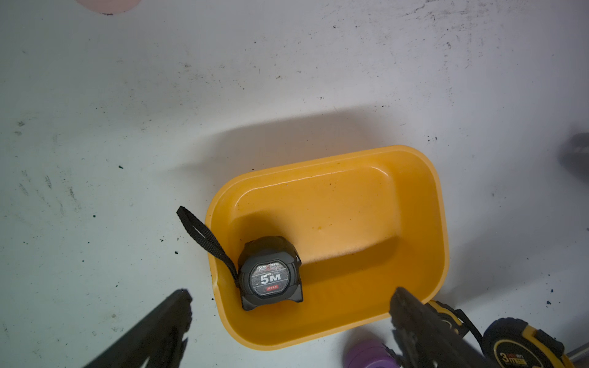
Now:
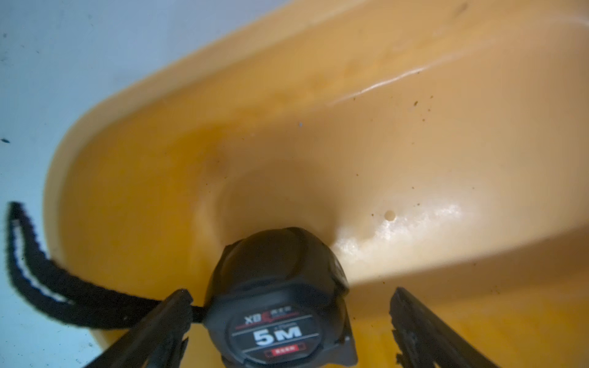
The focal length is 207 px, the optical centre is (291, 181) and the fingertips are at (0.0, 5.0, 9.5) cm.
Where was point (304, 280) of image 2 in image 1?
[285, 248]
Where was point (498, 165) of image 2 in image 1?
[358, 212]
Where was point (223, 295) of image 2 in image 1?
[250, 255]
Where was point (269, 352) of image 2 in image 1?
[265, 288]
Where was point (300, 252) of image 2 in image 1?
[283, 240]
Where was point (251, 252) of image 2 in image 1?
[261, 240]
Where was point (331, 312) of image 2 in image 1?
[295, 263]
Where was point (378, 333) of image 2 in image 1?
[312, 290]
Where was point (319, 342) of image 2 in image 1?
[287, 283]
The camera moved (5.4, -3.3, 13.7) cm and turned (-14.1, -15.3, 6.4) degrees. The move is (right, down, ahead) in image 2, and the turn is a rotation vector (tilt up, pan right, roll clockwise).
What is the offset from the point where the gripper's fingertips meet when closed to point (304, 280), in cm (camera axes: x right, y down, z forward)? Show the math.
Same point in image 1: (285, 248)
Lens distortion: small
Without the rotation = (285, 248) rotated by (14.1, 15.3, -6.4) degrees = (345, 193)
Shift in y = 193 − 280 = -87 px
Pixels from centre = 193 − 181 = 12 px
Depth = (focal length × move down − pixels from centre × move ahead) ÷ shift = (207 × (-3.3) − 12 × 13.7) ÷ (-87) = (-683.1 − 164.4) ÷ (-87) = -847.5 ÷ (-87) = 9.7 cm
Right of the camera ≈ 0.6 cm
Down from the camera ≈ 4.3 cm
Offset = (right, down, depth) − fingertips = (0.6, 4.3, 9.7) − (0.0, 5.0, 9.5) = (0.6, -0.7, 0.2) cm
Between the fingers? maybe
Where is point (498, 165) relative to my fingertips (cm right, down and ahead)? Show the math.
Same point in image 1: (358, 212)
Lens distortion: small
Without the rotation = (358, 212) rotated by (14.1, 15.3, -6.4) degrees = (427, 149)
Shift in x = 427 − 498 = -71 px
Pixels from centre = 427 − 291 = 136 px
Depth = (focal length × move right − pixels from centre × move ahead) ÷ shift = (207 × 5.4 − 136 × 13.7) ÷ (-71) = (1117.8 − 1863.2) ÷ (-71) = -745.4 ÷ (-71) = 10.5 cm
Right of the camera = (x − centre x) × depth ÷ focal length = (498 − 291) × 10.5 ÷ 207 = 10.5 cm
Down from the camera = (y − centre y) × depth ÷ focal length = (165 − 181) × 10.5 ÷ 207 = -0.8 cm
Offset = (right, down, depth) − fingertips = (10.5, -0.8, 10.5) − (0.0, 5.0, 9.5) = (10.5, -5.8, 1.0) cm
Between the fingers? no
